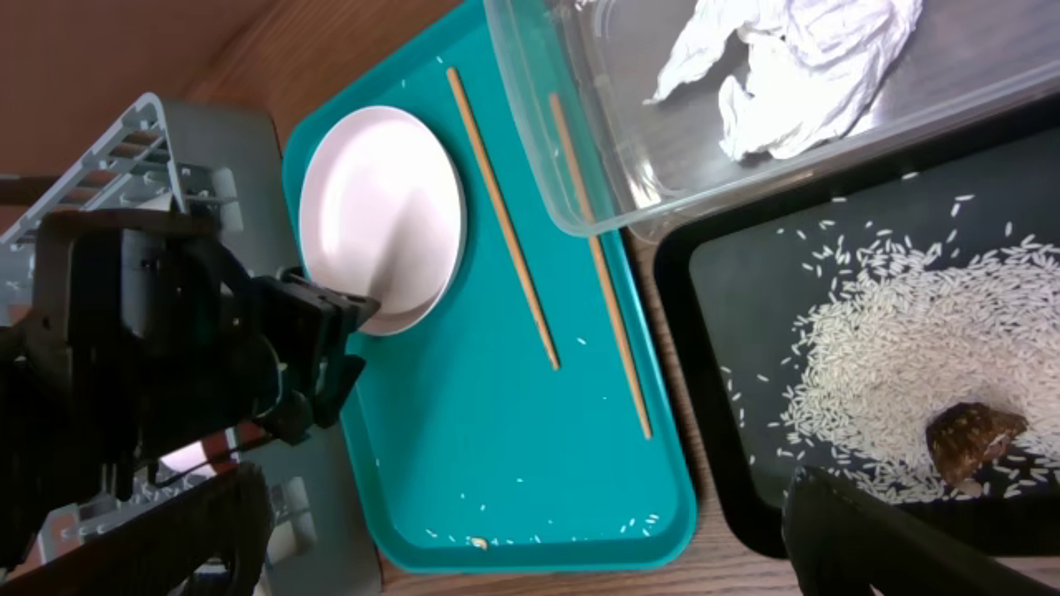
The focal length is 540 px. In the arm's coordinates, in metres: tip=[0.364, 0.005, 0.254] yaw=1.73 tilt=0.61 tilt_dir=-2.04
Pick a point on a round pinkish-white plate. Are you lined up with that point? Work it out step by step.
Round pinkish-white plate: at (381, 209)
Where the gripper would land if it went straight down: (743, 323)
Offset right in the picture ≈ -0.293 m
Offset up in the picture ≈ 0.077 m
Picture right, in the arm's axes = (cos(yaw), sin(yaw)) = (cos(1.73), sin(1.73)) = (-0.159, 0.987)
Picture up, in the arm's axes = (-sin(yaw), cos(yaw)) = (-0.987, -0.159)
Move = offset right × picture right + offset up × picture up = -0.293 × (-0.159, 0.987) + 0.077 × (-0.987, -0.159) = (-0.029, -0.301) m
New position = tip + move = (0.364, 0.005) + (-0.029, -0.301) = (0.335, -0.296) m
Length of the move = √((-0.029)² + (-0.301)²) = 0.302 m
Lined up (within 0.02 m)? 0.302 ≥ 0.02, so no
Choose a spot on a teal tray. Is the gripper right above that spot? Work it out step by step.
Teal tray: at (502, 454)
Where the gripper would land if it went straight down: (743, 323)
Offset right in the picture ≈ -0.170 m
Offset up in the picture ≈ -0.114 m
Picture right, in the arm's axes = (cos(yaw), sin(yaw)) = (cos(1.73), sin(1.73)) = (-0.159, 0.987)
Picture up, in the arm's axes = (-sin(yaw), cos(yaw)) = (-0.987, -0.159)
Move = offset right × picture right + offset up × picture up = -0.170 × (-0.159, 0.987) + (-0.114) × (-0.987, -0.159) = (0.140, -0.150) m
New position = tip + move = (0.364, 0.005) + (0.140, -0.150) = (0.504, -0.145) m
Length of the move = √(0.140² + (-0.150)²) = 0.205 m
Lined up (within 0.02 m)? 0.205 ≥ 0.02, so no
